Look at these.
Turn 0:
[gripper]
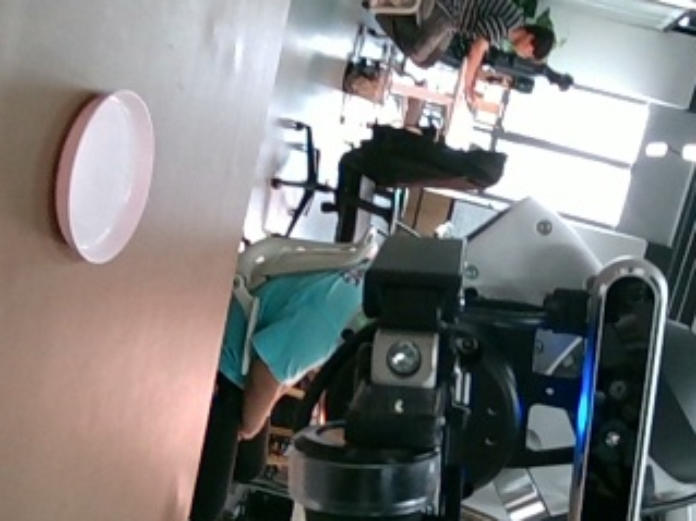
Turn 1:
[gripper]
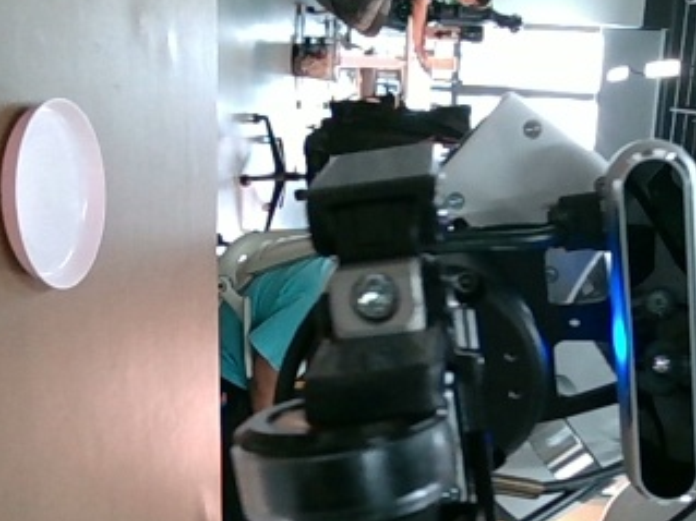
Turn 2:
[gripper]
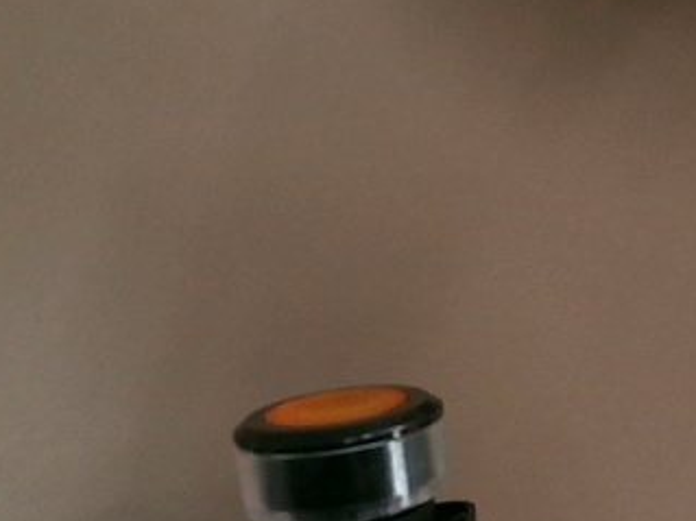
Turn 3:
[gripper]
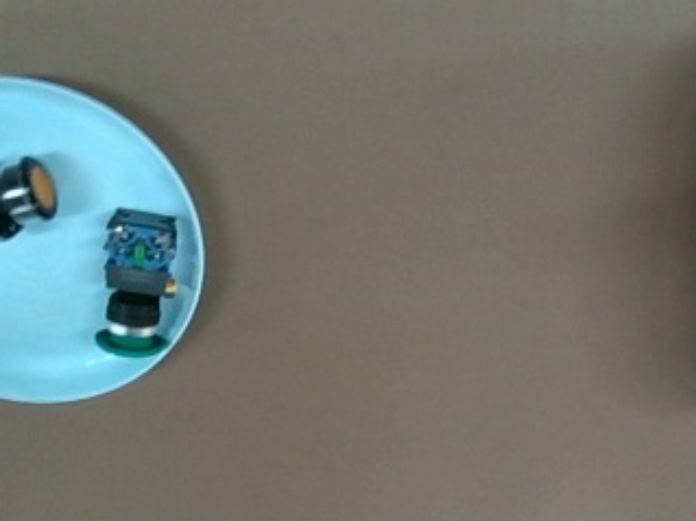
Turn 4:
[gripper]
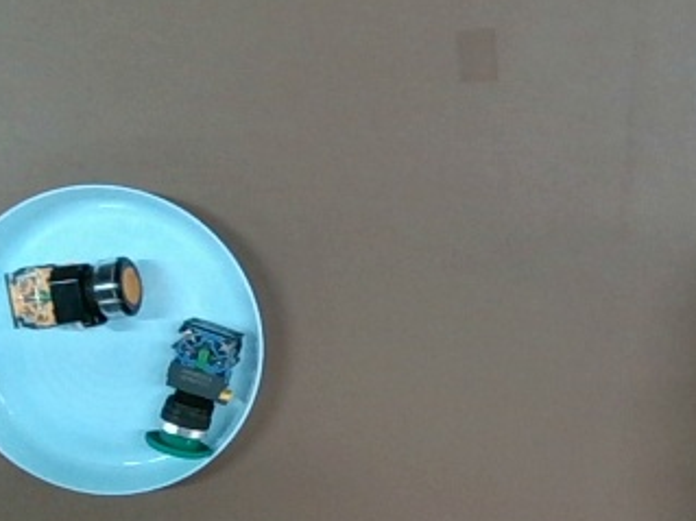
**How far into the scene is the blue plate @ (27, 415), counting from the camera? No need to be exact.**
0.53 m

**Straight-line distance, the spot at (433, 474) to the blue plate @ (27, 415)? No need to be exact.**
0.25 m

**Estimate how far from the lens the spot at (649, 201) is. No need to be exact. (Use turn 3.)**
0.51 m

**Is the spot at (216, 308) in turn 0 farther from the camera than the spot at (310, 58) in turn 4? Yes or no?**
yes

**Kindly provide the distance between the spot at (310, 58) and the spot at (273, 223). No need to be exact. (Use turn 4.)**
0.10 m

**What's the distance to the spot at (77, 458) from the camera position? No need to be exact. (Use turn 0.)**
1.03 m

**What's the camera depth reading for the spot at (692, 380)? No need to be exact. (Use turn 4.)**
0.50 m

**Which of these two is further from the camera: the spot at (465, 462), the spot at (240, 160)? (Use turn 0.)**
the spot at (240, 160)

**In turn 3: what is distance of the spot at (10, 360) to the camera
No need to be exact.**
0.52 m

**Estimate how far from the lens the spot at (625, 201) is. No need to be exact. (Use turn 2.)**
0.35 m

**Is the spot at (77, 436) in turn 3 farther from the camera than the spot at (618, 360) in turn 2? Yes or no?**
yes

